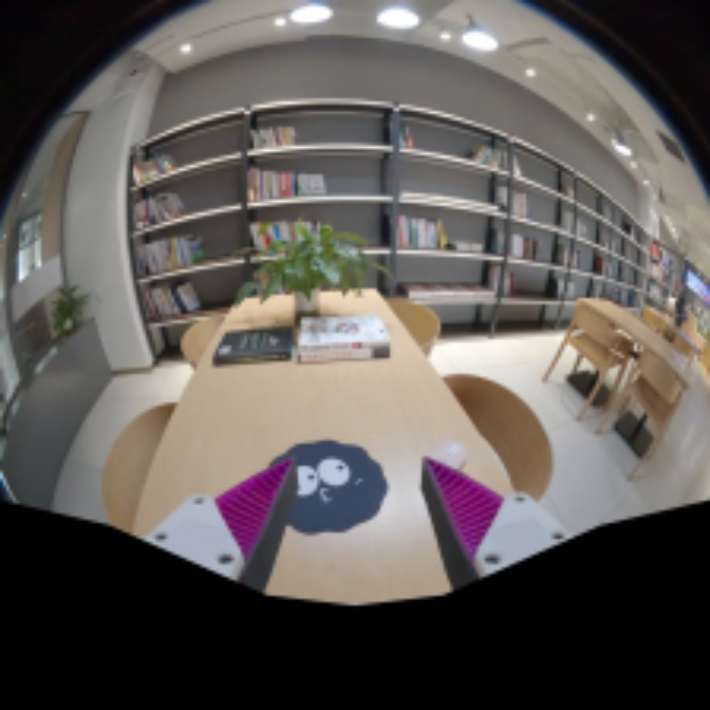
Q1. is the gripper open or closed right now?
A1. it's open

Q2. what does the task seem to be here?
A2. maybe moving the small white object onto the dark mat

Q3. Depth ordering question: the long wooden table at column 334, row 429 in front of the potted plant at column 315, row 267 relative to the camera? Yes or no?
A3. Yes.

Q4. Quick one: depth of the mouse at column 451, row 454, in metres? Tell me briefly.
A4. The mouse at column 451, row 454 sits about 0.461m away.

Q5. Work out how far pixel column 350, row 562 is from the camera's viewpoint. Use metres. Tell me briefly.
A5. Close to 0.316m.

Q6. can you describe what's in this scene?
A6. a gripper with purple ribbed fingers is over a light wooden table in a bright room that looks like a library or reading area. on the table there's a dark mat with a cartoon face, a small white rounded object, some books and a leafy green plant. tall shelves with books line the grey wall behind, and there are more wooden chairs and a table off to the right.

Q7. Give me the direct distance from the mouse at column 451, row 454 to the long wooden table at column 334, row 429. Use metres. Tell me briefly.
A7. 0.243m

